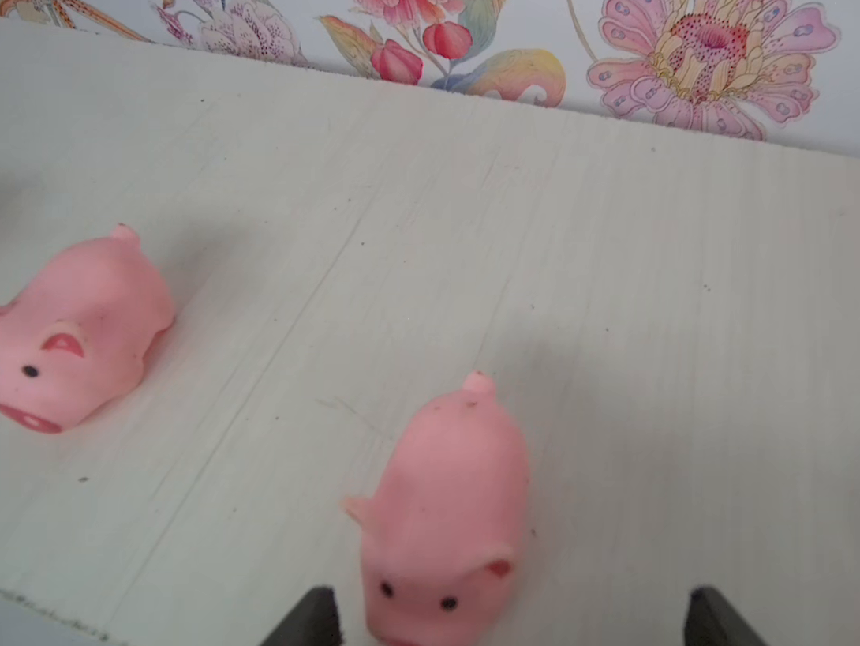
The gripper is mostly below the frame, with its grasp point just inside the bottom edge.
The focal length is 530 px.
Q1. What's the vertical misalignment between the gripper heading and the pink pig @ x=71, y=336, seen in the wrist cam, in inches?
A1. up: 1.2

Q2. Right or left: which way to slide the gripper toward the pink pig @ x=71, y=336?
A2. left

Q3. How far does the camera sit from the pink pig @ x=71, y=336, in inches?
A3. 4.7

